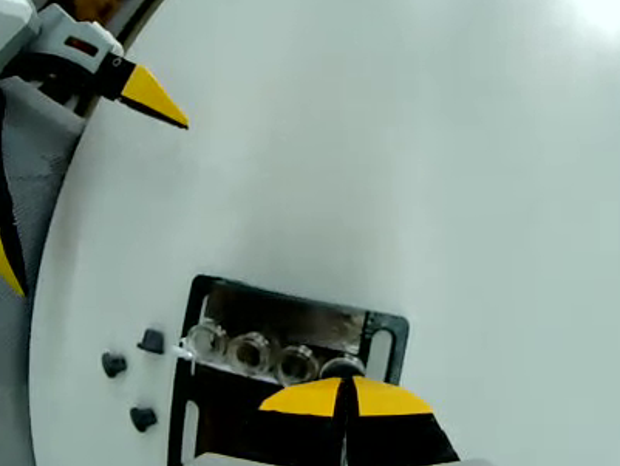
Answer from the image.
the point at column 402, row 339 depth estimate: 18.2 cm
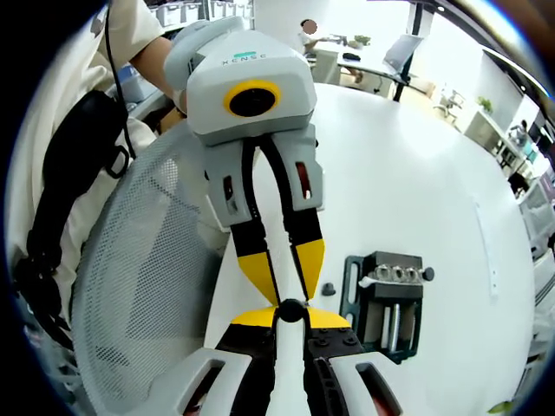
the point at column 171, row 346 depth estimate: 17.4 cm
